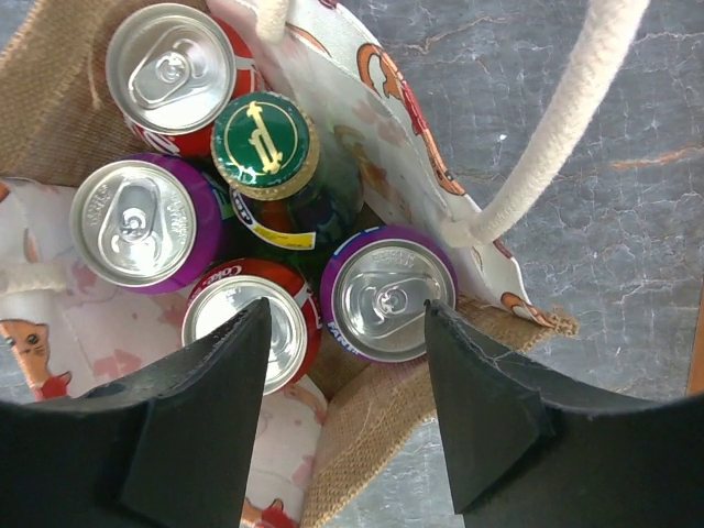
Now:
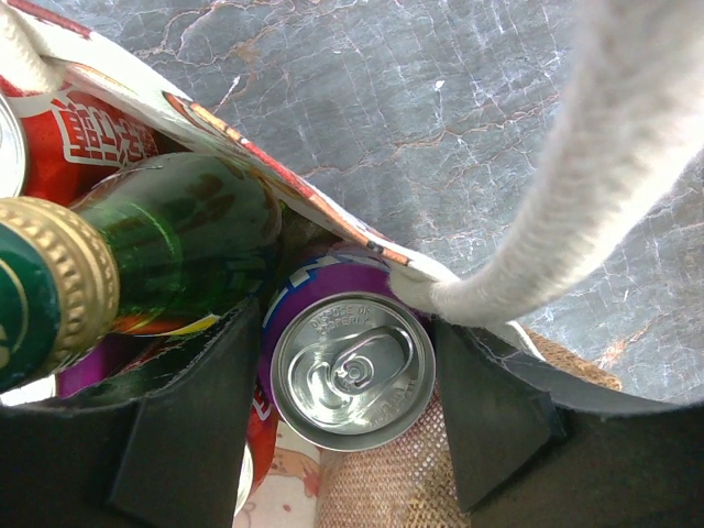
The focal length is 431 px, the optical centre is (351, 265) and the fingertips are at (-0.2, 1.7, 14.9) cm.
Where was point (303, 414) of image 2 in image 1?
[346, 321]
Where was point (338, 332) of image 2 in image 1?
[390, 268]
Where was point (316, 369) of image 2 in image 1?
[366, 290]
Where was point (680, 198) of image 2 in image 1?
[681, 281]
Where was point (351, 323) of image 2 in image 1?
[401, 264]
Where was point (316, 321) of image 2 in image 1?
[376, 256]
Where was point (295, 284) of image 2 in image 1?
[367, 230]
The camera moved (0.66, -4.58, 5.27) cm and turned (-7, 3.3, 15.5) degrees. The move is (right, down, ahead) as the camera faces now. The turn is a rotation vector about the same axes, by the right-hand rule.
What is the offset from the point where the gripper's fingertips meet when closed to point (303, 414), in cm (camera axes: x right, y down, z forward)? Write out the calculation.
Match in image 1: (346, 321)
Lens distortion: small
Corrected for the turn = (346, 321) rotated by (7, -3.3, -15.5) degrees = (330, 271)
Parallax in y = 271 - 414 = -143 px
Pixels from centre = 271 - 265 = 6 px
Depth = (focal length * move down - pixels from centre * move ahead) / parallax = (431 * (-4.58) - 6 * 5.27) / (-143) = (-1973.98 - 31.62) / (-143) = -2005.6 / (-143) = 14.0 cm
Right of the camera = (x - centre x) * depth / focal length = (303 - 351) * 14.0 / 431 = -1.6 cm
Down from the camera = (y - centre y) * depth / focal length = (414 - 265) * 14.0 / 431 = 4.8 cm
From the fingertips = (right, down, depth) - fingertips = (-1.6, 4.8, 14.0) - (-0.2, 1.7, 14.9) = (-1.4, 3.1, -0.9) cm
Between the fingers? maybe
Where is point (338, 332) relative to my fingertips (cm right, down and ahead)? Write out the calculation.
Match in image 1: (390, 268)
Lens distortion: small
Corrected for the turn = (390, 268) rotated by (7, -3.3, -15.5) degrees = (358, 209)
Parallax in y = 209 - 332 = -123 px
Pixels from centre = 209 - 265 = -56 px
Depth = (focal length * move down - pixels from centre * move ahead) / parallax = (431 * (-4.58) - (-56) * 5.27) / (-123) = (-1973.98 - (-295.12)) / (-123) = -1678.86 / (-123) = 13.6 cm
Right of the camera = (x - centre x) * depth / focal length = (338 - 351) * 13.6 / 431 = -0.4 cm
Down from the camera = (y - centre y) * depth / focal length = (332 - 265) * 13.6 / 431 = 2.1 cm
From the fingertips = (right, down, depth) - fingertips = (-0.4, 2.1, 13.6) - (-0.2, 1.7, 14.9) = (-0.2, 0.4, -1.3) cm
Between the fingers? yes
